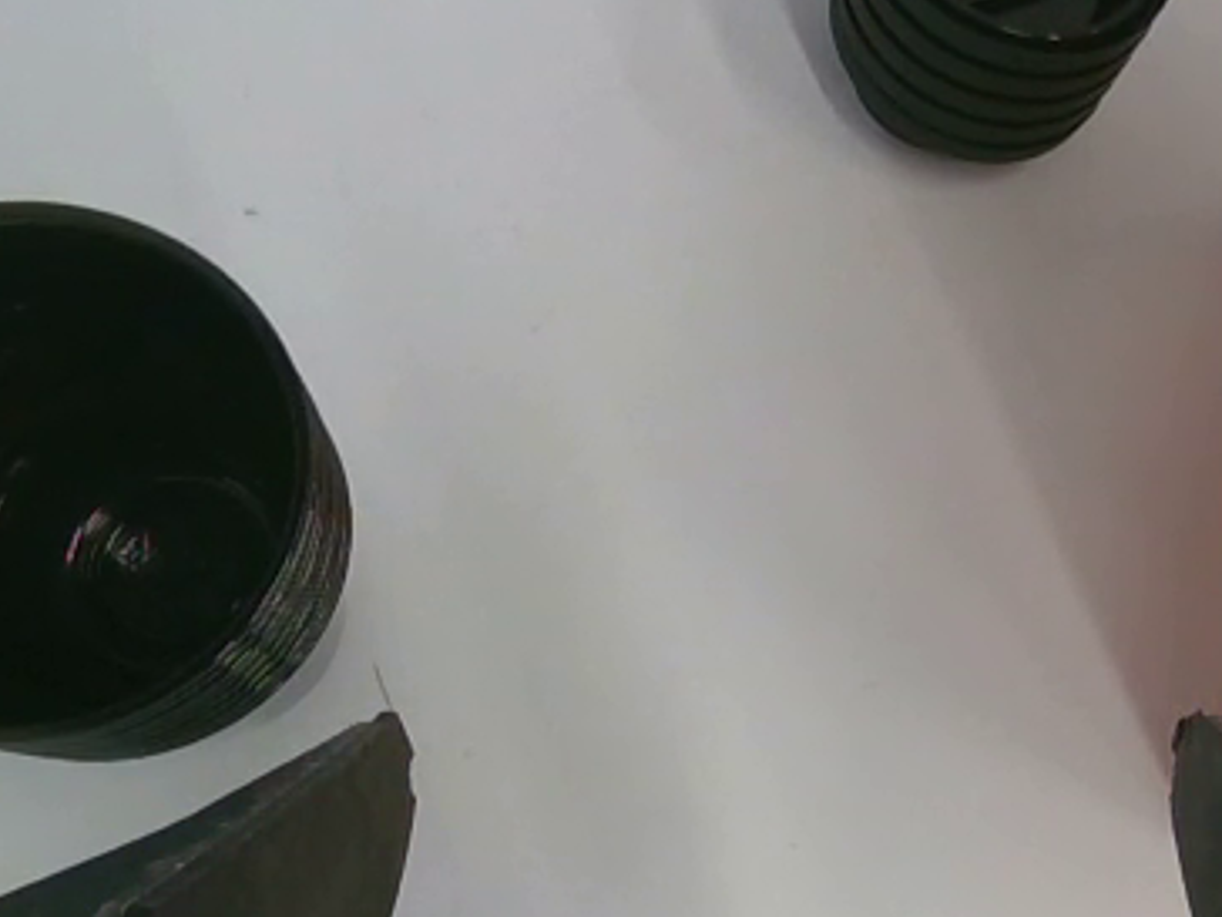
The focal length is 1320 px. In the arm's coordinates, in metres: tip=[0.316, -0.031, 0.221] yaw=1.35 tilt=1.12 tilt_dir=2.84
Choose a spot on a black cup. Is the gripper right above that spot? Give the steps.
Black cup: at (31, 512)
Going straight down, the gripper lands at: (654, 843)
Error right in the picture ≈ -0.147 m
Error up in the picture ≈ 0.071 m
Picture right, in the arm's axes = (cos(yaw), sin(yaw)) = (cos(1.35), sin(1.35)) = (0.219, 0.976)
Picture up, in the arm's axes = (-sin(yaw), cos(yaw)) = (-0.976, 0.219)
Move = error right × picture right + error up × picture up = -0.147 × (0.219, 0.976) + 0.071 × (-0.976, 0.219) = (-0.101, -0.128) m
New position = tip + move = (0.316, -0.031) + (-0.101, -0.128) = (0.215, -0.159) m
Distance to move = √((-0.101)² + (-0.128)²) = 0.163 m
Lined up (within 0.02 m)? 0.163 ≥ 0.02, so no
